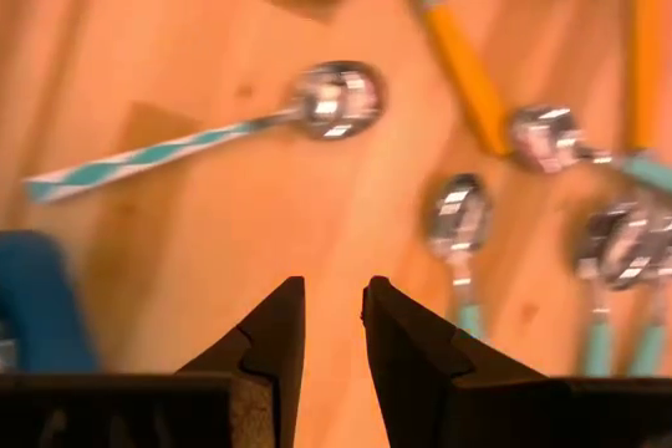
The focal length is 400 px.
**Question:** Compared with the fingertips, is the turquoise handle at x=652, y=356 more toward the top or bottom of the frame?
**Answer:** The turquoise handle at x=652, y=356 is nearer the bottom of the frame than the fingertips.

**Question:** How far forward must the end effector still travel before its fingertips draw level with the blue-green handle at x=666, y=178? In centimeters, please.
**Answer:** About 15.7 cm along the axis.

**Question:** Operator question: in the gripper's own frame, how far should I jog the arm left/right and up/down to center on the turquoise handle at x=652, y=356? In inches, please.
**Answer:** Move the gripper 9.7 in to the right and 5.2 in down.

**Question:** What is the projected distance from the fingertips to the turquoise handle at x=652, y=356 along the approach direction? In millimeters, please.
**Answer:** Roughly 139 mm ahead of the tips.

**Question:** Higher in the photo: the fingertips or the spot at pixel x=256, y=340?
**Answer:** In the photo, the fingertips appear higher than the spot at pixel x=256, y=340.

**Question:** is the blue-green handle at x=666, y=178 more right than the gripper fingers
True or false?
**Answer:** True

